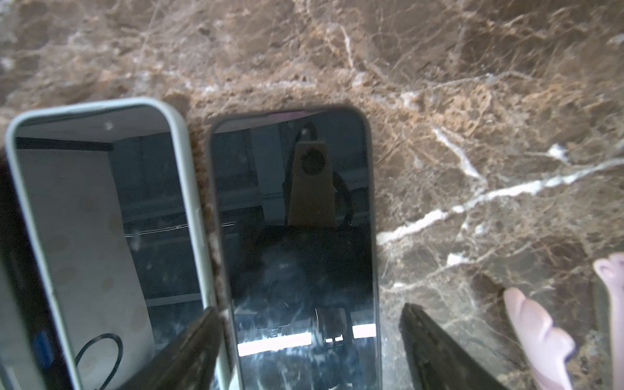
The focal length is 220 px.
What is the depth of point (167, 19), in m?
0.099
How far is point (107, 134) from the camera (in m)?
0.093
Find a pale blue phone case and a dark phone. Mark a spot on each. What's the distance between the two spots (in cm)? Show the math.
Pale blue phone case: at (188, 175), depth: about 9.7 cm
Dark phone: at (296, 219), depth: about 10.8 cm
Gap in the image plane: about 5.1 cm
Depth gap = 10.8 - 9.7 = 1.1 cm
Straight-line distance = sqrt(gap in the image plane^2 + depth gap^2) = sqrt(5.1^2 + 1.1^2) = 5.2 cm
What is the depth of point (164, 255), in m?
0.101
